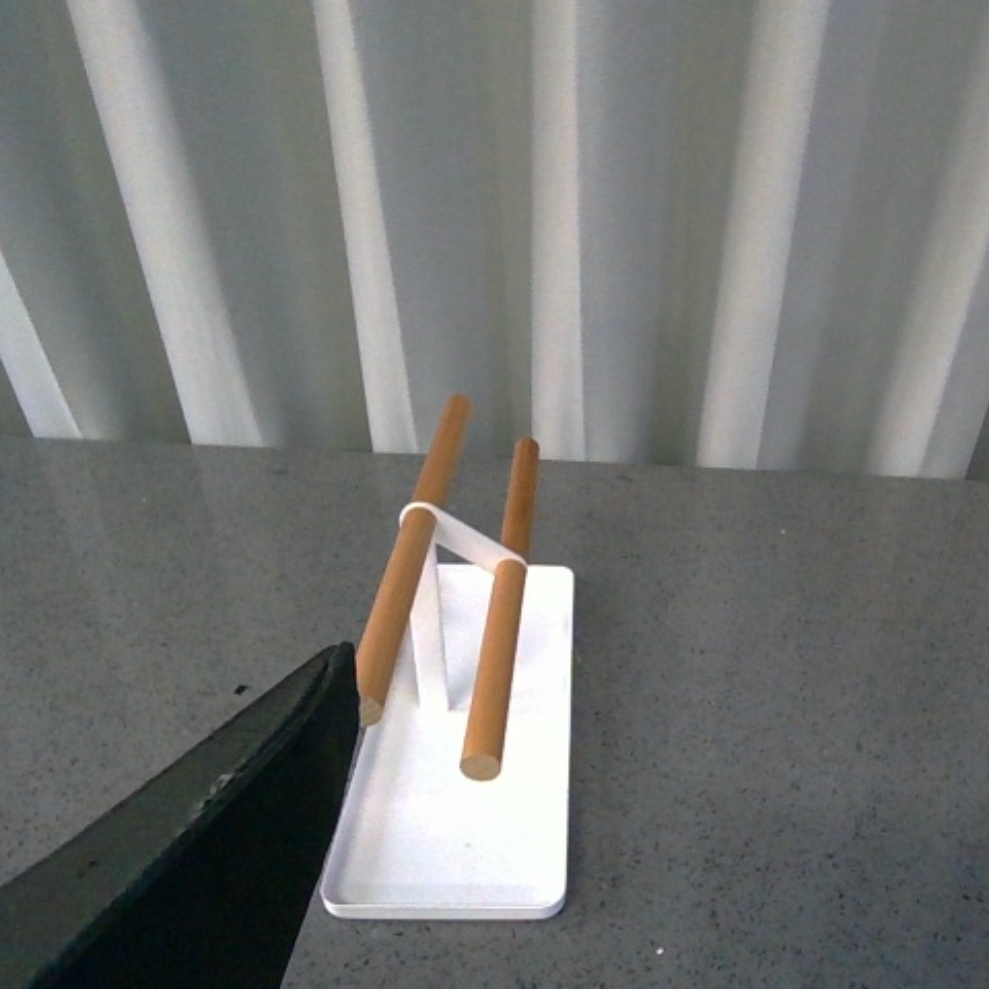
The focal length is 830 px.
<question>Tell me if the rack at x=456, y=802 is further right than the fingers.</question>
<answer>No</answer>
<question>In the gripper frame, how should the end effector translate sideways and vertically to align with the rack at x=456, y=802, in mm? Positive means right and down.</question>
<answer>(-84, 255)</answer>
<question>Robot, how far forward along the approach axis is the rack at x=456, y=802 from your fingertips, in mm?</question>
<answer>197</answer>
